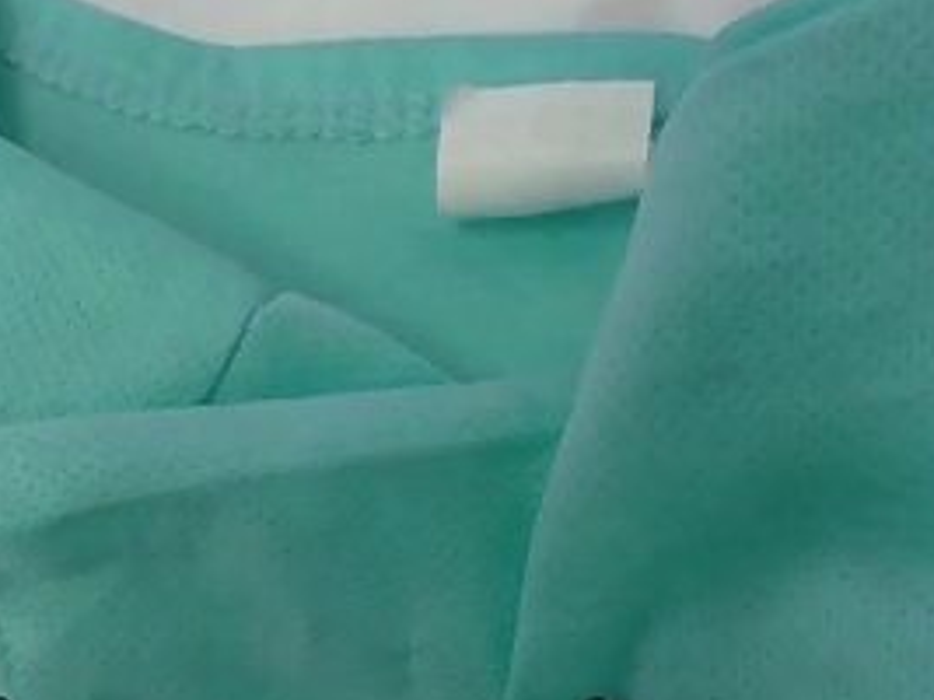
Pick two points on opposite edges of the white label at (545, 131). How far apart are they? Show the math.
Actual span ≈ 1.4 cm
Edges: (545, 85), (545, 211)
Apparent span = 211 - 85 = 126 px
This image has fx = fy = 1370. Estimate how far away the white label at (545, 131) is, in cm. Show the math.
Distance = focal length × actual span / apparent span = 1370 × 1.4 / 126 = 15.2 cm
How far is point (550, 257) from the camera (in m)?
0.16
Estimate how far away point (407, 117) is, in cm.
17.0
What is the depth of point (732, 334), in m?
0.12
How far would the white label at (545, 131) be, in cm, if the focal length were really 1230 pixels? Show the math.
Distance = focal length × actual span / apparent span = 1230 × 1.4 / 126 = 13.7 cm
